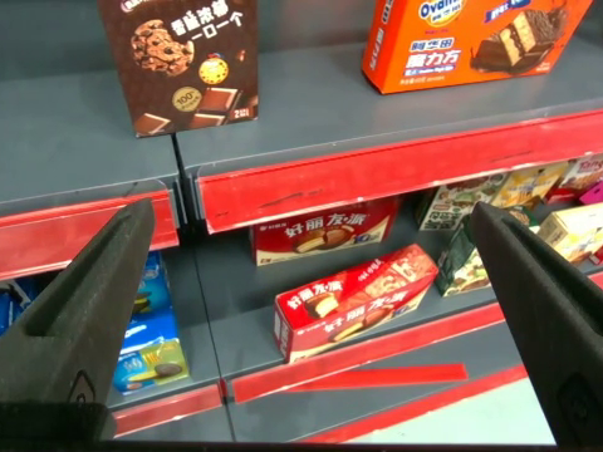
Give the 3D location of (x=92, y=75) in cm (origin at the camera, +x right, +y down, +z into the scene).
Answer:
(-16.7, -12.0, 31.8)

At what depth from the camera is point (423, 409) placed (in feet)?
2.389

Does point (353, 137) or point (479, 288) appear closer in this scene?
point (353, 137)

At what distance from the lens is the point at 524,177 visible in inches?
26.29

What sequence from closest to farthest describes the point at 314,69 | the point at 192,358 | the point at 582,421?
1. the point at 582,421
2. the point at 314,69
3. the point at 192,358

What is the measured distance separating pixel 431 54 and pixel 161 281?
398 mm

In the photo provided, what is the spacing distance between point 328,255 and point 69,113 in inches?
19.70

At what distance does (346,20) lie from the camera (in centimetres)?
40.1

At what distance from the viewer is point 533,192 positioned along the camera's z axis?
710mm

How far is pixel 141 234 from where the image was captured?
0.351ft

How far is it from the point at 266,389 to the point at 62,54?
0.488 metres

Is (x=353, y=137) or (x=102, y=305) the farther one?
(x=353, y=137)

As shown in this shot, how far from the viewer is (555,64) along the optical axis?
380mm

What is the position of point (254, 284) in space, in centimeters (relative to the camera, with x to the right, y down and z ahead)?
(-7.8, 9.6, 67.2)

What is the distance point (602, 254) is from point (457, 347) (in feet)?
1.044

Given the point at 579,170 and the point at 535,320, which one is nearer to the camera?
the point at 535,320

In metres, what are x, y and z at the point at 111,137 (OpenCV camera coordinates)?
(-0.129, -0.060, 0.272)

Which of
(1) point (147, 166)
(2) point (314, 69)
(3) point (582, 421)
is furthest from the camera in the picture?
(2) point (314, 69)

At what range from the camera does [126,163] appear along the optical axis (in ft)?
0.843

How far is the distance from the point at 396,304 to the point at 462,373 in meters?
0.205

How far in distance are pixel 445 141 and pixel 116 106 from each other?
0.795 feet

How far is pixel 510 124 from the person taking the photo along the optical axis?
317 mm

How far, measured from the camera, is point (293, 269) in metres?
0.695
